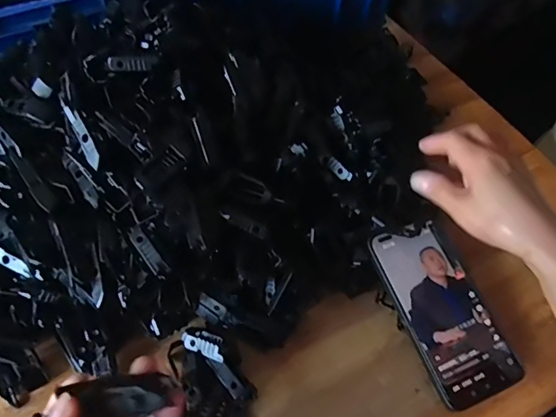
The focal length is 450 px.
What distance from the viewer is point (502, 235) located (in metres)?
0.331

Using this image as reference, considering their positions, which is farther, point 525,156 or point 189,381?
point 525,156

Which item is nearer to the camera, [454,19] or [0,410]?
[0,410]

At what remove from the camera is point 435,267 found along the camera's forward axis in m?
0.405

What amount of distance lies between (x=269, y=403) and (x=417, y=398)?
0.124 meters

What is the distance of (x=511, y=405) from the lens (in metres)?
0.359

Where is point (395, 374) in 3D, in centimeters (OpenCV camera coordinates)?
(10.3, 14.4, 37.8)

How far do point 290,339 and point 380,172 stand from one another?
0.182 m

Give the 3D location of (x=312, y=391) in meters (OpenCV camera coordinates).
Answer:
(0.030, 0.153, 0.369)

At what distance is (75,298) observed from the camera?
0.367 m

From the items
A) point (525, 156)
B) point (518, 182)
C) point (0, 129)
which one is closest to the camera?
point (518, 182)

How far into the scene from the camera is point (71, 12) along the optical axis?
18.49 inches

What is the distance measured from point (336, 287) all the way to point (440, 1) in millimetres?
1019

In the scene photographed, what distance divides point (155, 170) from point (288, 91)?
0.160 metres

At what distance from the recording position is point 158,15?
412 millimetres

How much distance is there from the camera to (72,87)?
0.380m

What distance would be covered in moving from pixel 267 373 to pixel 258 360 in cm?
1.4

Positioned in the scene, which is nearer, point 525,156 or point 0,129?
point 0,129

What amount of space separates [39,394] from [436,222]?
376 millimetres

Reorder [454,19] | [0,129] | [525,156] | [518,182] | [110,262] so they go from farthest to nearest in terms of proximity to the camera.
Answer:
1. [454,19]
2. [525,156]
3. [0,129]
4. [110,262]
5. [518,182]

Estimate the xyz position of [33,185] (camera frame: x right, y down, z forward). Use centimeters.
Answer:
(-20.2, -1.8, 38.5)

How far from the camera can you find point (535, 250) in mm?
317

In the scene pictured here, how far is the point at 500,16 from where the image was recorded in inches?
47.90
